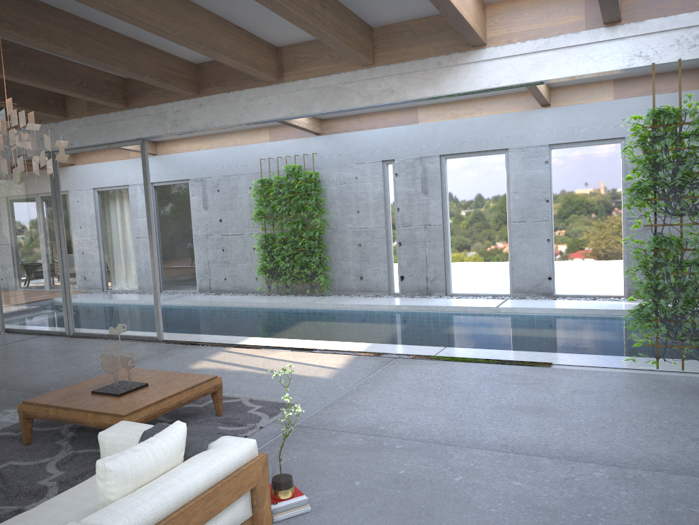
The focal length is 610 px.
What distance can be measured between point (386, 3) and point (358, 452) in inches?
160

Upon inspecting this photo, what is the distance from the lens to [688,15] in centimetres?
505

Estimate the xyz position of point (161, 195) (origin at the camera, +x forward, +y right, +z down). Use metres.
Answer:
(13.55, -4.21, -1.49)

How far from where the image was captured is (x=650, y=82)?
9070 mm

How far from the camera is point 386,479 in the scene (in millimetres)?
3688

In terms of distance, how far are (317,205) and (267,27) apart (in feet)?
17.9

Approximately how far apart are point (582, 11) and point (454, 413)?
12.1 feet

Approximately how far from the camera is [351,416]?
4.84 m

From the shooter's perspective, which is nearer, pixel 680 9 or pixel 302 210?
pixel 680 9

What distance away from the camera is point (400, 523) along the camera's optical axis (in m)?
3.17

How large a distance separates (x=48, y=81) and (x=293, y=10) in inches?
140

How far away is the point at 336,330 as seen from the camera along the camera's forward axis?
8655 millimetres

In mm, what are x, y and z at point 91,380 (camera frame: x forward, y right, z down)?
(5068, -2163, 986)

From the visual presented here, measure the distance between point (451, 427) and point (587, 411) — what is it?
3.56 ft

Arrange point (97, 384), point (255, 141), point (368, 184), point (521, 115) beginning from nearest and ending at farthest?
point (97, 384) → point (521, 115) → point (368, 184) → point (255, 141)

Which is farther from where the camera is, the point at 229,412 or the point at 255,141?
the point at 255,141

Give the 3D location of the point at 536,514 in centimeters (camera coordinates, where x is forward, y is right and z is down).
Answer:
(318, 98, 132)

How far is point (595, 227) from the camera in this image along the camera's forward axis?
9598 mm

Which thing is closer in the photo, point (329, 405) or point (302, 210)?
point (329, 405)

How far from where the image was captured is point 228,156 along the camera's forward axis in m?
12.5

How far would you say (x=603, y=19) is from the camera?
522 cm

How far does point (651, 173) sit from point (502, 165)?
16.1 feet

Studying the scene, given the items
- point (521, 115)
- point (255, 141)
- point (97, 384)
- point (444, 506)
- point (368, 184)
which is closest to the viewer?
point (444, 506)
